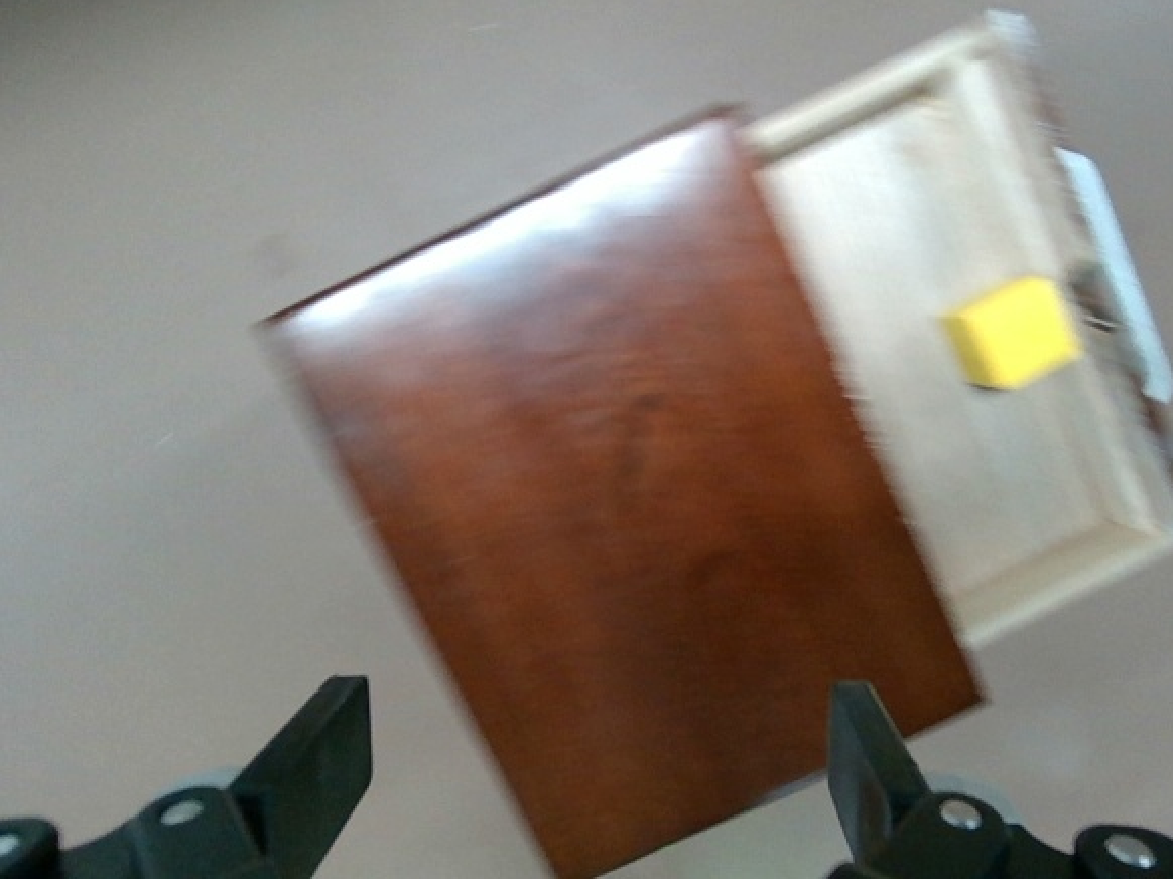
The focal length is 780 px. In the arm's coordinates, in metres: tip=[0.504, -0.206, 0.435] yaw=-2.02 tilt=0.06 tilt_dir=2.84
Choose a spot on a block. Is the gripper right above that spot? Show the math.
Block: pixel (1014, 335)
Spot straight below the gripper: (626, 458)
Gap right in the picture ≈ 0.223 m
Gap up in the picture ≈ 0.054 m
Picture right, in the arm's axes = (cos(yaw), sin(yaw)) = (cos(-2.02), sin(-2.02)) = (-0.434, -0.901)
Picture up, in the arm's axes = (-sin(yaw), cos(yaw)) = (0.901, -0.434)
Move = gap right × picture right + gap up × picture up = 0.223 × (-0.434, -0.901) + 0.054 × (0.901, -0.434) = (-0.048, -0.224) m
New position = tip + move = (0.504, -0.206) + (-0.048, -0.224) = (0.456, -0.430) m
Length of the move = √((-0.048)² + (-0.224)²) = 0.229 m
Lined up (within 0.02 m)? 0.229 ≥ 0.02, so no
